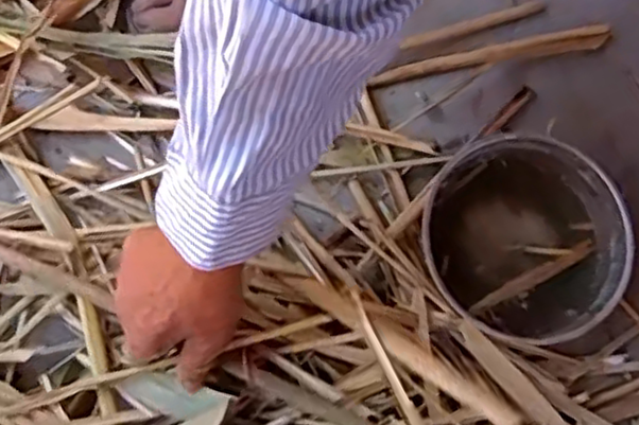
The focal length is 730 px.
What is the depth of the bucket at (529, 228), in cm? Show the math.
Endpoints: (530, 135), (532, 347)
Real size: about 17.5 cm
Size in pixels = sqrt((532 - 530)^2 + (347 - 135)^2) = 212 px
Depth = focal length * real size / size in pixels = 730 * 17.5 / 212 = 60.3 cm
